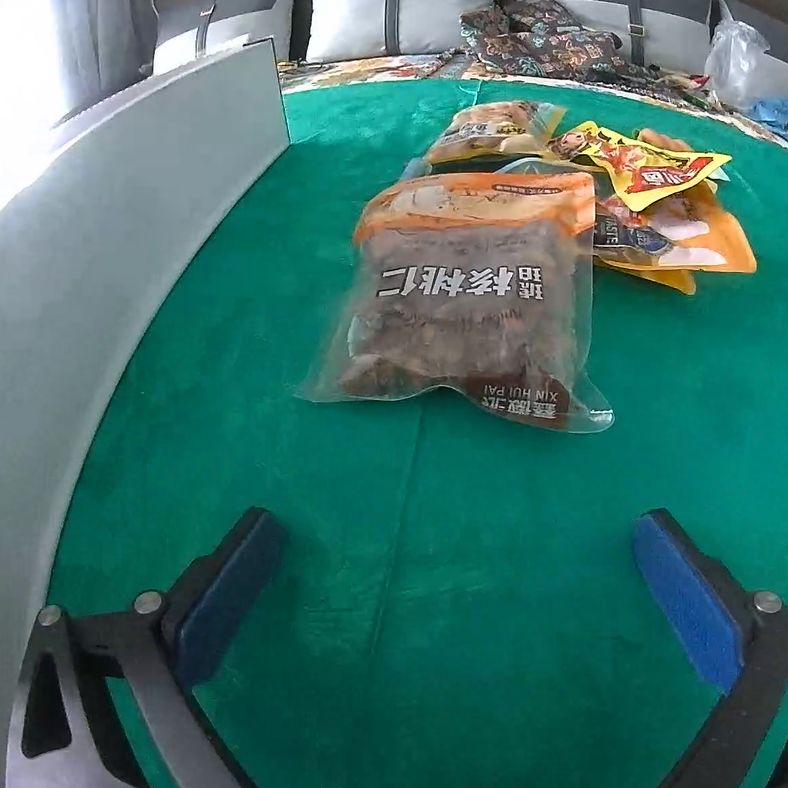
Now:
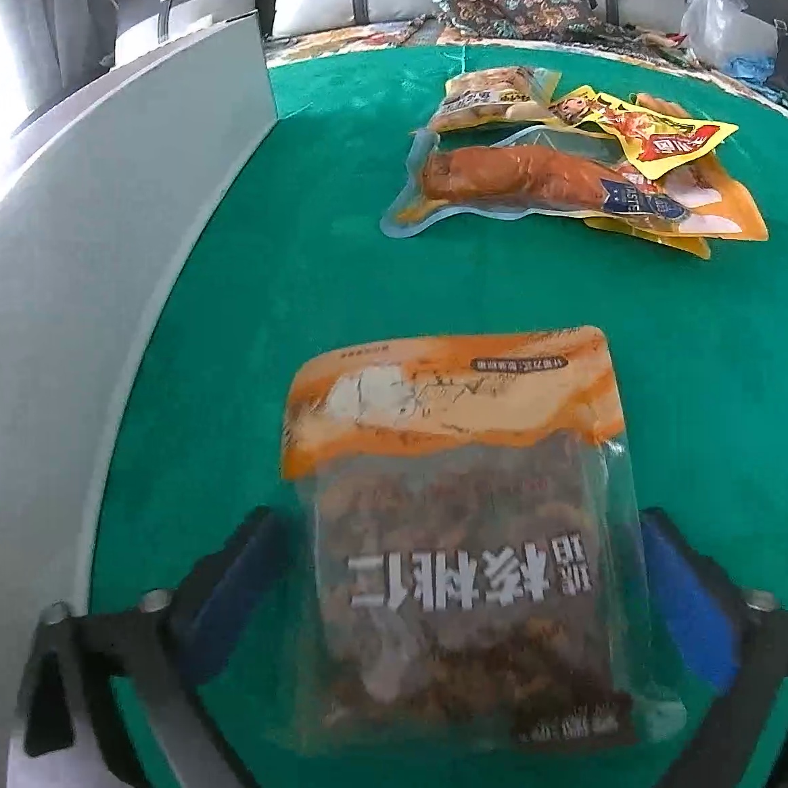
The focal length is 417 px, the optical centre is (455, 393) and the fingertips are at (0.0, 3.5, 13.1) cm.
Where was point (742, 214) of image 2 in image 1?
[730, 246]
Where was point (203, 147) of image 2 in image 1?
[208, 166]
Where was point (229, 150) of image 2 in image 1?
[236, 171]
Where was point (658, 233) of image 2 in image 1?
[637, 267]
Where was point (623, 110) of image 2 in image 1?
[620, 144]
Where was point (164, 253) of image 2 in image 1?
[163, 261]
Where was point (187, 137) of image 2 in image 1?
[191, 156]
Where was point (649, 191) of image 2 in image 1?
[633, 224]
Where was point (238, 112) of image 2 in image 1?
[247, 135]
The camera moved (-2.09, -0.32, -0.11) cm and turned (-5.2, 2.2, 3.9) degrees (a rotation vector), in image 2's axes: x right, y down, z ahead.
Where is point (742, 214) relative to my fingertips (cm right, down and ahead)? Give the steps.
Match in image 1: (730, 246)
Lens distortion: too large to triangulate
Depth by eye ~ 14.4 cm
Right of the camera ~ 13.1 cm
Down from the camera ~ -8.2 cm
Offset = (right, down, depth) - fingertips = (13.1, -8.2, 14.4) - (0.0, 3.5, 13.1) = (13.1, -11.7, 1.3) cm
Between the fingers? no
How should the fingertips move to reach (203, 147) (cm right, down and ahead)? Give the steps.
Match in image 1: (208, 166)
Lens distortion: too large to triangulate
Depth by eye ~ 16.7 cm
Right of the camera ~ -13.7 cm
Down from the camera ~ -13.4 cm
Offset = (right, down, depth) - fingertips = (-13.7, -13.4, 16.7) - (0.0, 3.5, 13.1) = (-13.7, -16.9, 3.6) cm
Between the fingers? no
